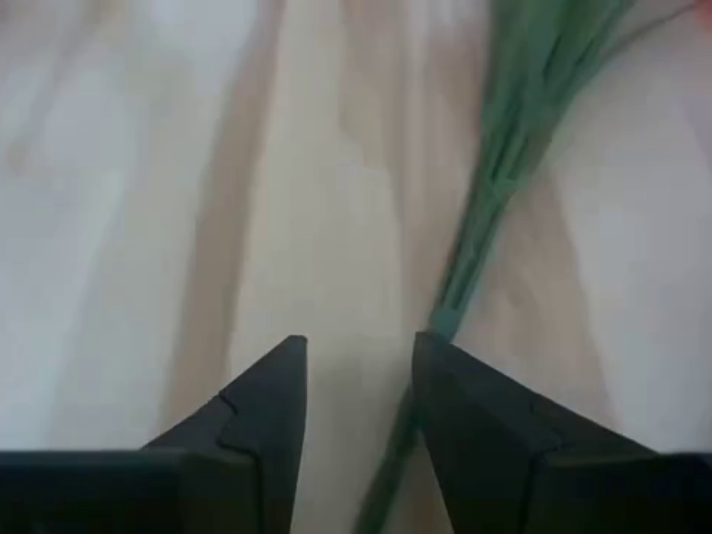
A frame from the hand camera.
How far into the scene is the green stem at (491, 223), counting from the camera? around 13.6 centimetres
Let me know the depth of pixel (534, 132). around 15.2 centimetres
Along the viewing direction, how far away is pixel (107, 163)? around 15.0 centimetres
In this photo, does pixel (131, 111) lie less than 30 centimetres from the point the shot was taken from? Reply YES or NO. YES
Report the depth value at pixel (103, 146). around 15.4 centimetres
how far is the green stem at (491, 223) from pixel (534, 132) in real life around 3.7 centimetres
